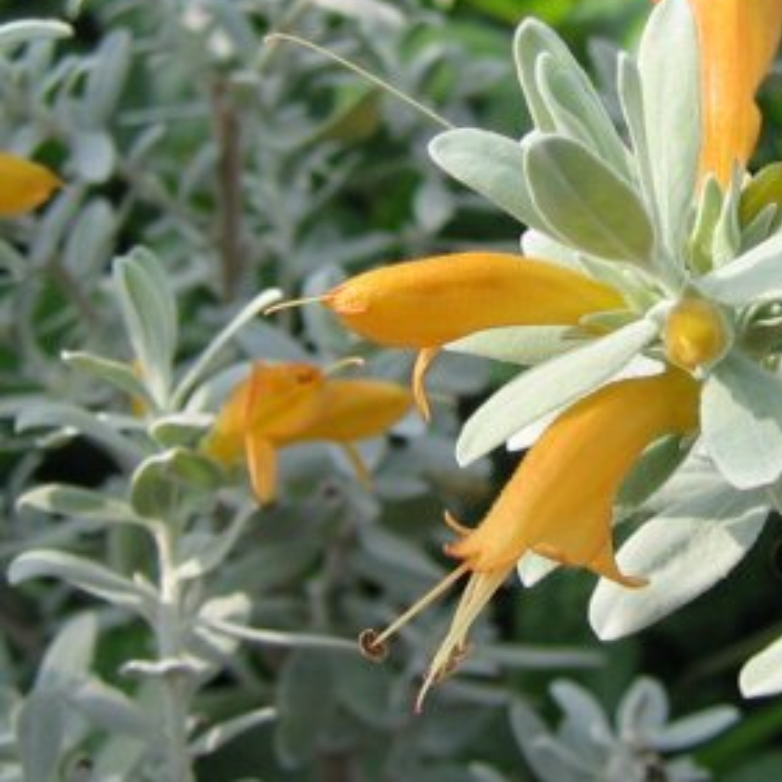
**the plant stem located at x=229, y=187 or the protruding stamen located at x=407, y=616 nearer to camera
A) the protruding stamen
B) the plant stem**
A

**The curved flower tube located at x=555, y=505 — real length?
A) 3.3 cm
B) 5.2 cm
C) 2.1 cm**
A

